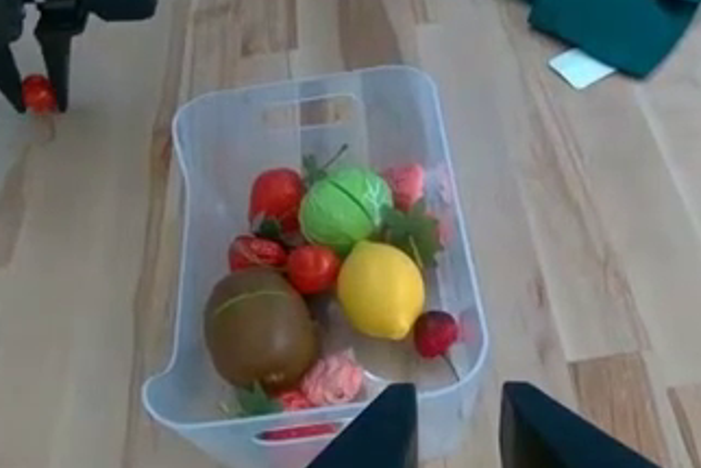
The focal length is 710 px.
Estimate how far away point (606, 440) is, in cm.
8.3
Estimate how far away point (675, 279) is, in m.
0.387
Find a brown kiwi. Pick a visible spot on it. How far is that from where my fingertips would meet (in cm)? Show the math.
Where the fingertips would meet: at (464, 413), depth ~ 10.9 cm
Brown kiwi: at (260, 325), depth ~ 33.0 cm
Ahead = object depth - fingertip depth = 33.0 - 10.9 = 22.1 cm
Right of the fingertips ~ -7.4 cm
Down from the fingertips ~ -0.4 cm
Total distance = sqrt(ahead**2 + right**2 + down**2) = sqrt(22.1**2 + (-7.4)**2 + (-0.4)**2) = 23.3 cm
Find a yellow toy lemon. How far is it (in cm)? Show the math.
Pixel: (379, 288)
Edges: (337, 276), (422, 305)
Apparent size = sqrt((422 - 337)**2 + (305 - 276)**2) = 90 px
Actual size ~ 4.5 cm
Distance from the camera = focal length * actual size / apparent size = 710 * 4.5 / 90 = 35.5 cm
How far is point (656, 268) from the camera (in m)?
0.392
